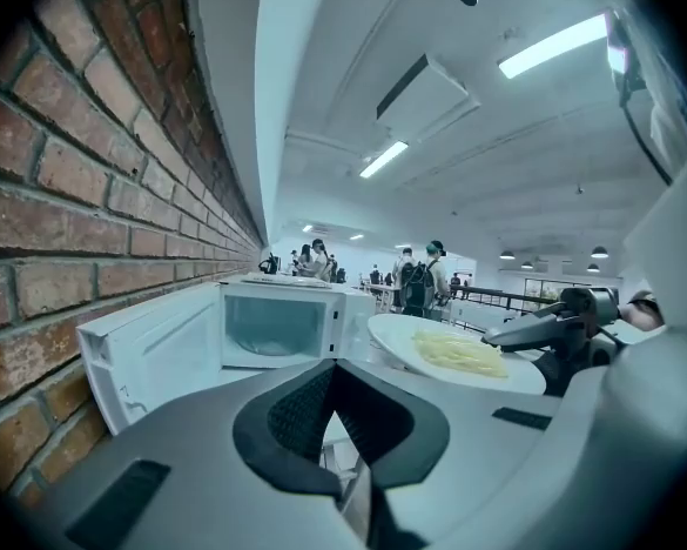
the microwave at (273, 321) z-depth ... 69.7 cm
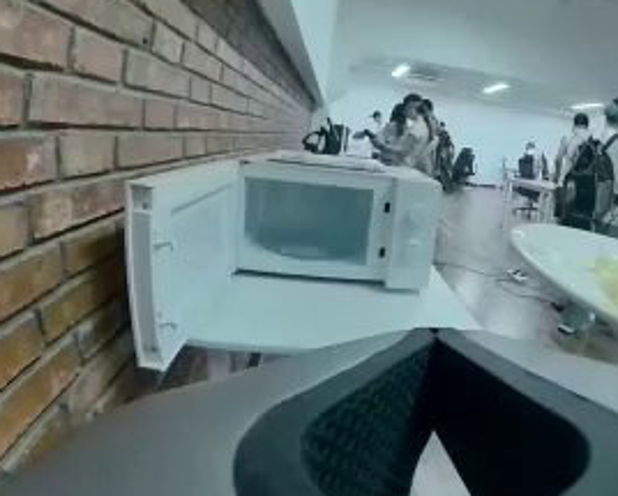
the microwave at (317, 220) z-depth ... 99.2 cm
